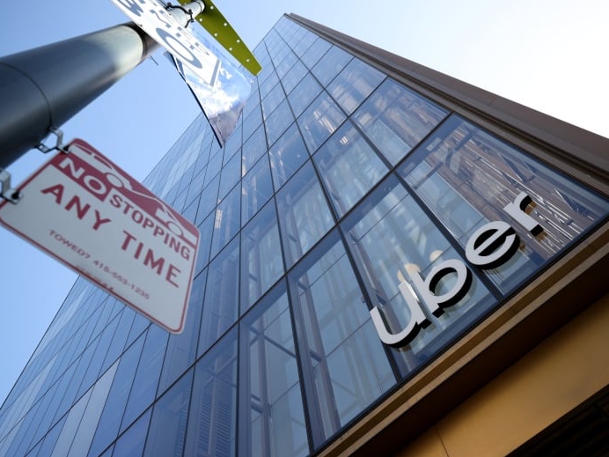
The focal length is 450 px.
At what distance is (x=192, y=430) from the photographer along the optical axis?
787cm

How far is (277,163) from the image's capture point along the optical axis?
12.7m

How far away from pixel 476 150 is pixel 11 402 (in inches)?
1041

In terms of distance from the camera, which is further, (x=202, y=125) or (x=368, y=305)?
(x=202, y=125)

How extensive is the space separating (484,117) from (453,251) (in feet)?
7.32

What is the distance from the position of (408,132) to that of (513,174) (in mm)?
2711

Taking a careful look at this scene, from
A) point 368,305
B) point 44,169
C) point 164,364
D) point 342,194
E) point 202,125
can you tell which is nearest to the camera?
point 44,169

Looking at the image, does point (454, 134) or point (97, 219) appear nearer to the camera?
point (97, 219)

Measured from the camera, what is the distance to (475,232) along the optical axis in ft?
17.0

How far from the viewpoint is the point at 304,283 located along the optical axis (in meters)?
7.69

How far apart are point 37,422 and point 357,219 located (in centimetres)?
1523

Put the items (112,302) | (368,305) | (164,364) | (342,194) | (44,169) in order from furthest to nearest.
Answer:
(112,302)
(164,364)
(342,194)
(368,305)
(44,169)

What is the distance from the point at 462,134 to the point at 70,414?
13.8m

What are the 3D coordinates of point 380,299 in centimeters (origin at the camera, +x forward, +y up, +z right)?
(587, -93, 99)

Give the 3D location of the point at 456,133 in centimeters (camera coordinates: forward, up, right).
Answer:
(672, 141, 225)

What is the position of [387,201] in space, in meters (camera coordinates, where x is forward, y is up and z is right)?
(7.12, 0.43, 1.31)

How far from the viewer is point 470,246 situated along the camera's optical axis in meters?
5.09

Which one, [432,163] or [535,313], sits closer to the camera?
[535,313]

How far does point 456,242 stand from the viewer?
539cm

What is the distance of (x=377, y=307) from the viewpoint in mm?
5761

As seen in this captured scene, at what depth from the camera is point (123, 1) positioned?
445cm

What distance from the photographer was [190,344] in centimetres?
1007

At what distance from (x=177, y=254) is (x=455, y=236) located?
10.7 ft
